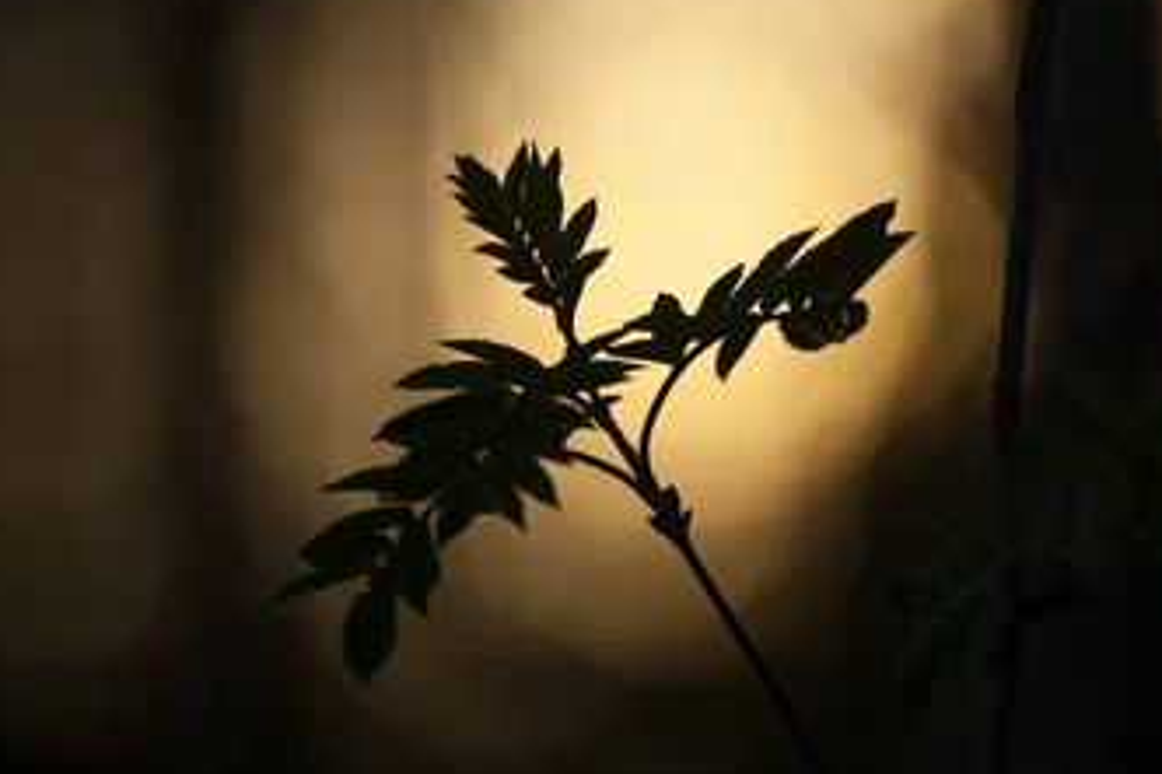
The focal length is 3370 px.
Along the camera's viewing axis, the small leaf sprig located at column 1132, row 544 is ninety-seven centimetres out.
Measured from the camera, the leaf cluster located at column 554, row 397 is ninety-six centimetres away.
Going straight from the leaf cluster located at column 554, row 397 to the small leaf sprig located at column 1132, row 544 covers seventeen centimetres.
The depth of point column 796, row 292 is ninety-eight centimetres.
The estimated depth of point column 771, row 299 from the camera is ninety-seven centimetres.
